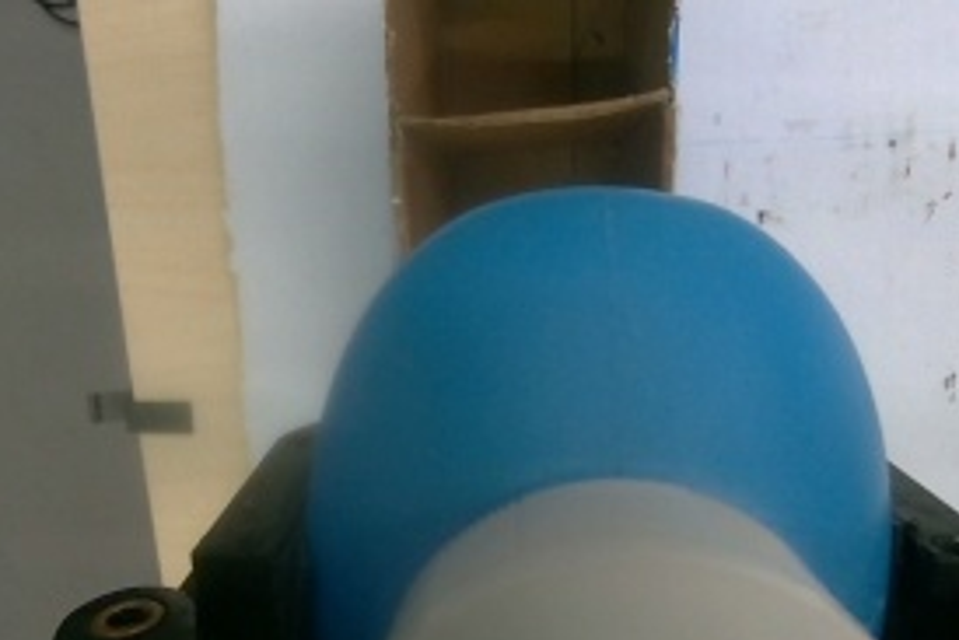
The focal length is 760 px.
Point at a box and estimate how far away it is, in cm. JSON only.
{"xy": [530, 78], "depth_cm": 41.2}
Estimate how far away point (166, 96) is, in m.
0.446
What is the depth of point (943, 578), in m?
0.076
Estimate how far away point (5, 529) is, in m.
1.230
